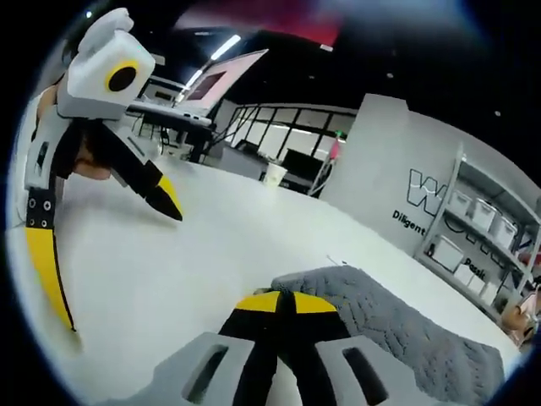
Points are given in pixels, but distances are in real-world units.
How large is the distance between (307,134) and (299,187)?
191.1cm

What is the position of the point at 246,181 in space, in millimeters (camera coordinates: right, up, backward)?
(-114, 97, -582)

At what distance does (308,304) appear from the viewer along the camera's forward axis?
0.089 metres

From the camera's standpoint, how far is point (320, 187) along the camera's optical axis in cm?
267.0

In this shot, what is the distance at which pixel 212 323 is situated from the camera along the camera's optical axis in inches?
3.74

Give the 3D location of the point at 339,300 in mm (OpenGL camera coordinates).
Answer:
(53, -82, -142)

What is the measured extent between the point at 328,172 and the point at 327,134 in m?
1.542

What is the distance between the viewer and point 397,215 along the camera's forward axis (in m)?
2.071

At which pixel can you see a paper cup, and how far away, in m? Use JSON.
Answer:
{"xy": [275, 174], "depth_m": 0.627}

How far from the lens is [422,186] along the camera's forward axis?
1.846 m

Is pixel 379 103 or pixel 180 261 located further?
pixel 379 103

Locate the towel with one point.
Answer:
(406, 326)

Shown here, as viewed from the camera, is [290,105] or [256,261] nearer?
[256,261]

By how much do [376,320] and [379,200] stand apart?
2511 millimetres

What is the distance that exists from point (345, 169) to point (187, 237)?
8.875ft

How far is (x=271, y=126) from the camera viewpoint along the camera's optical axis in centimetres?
495.5

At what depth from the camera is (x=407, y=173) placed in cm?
199.1

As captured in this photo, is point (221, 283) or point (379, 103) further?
point (379, 103)

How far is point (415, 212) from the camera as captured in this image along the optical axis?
1.895 meters
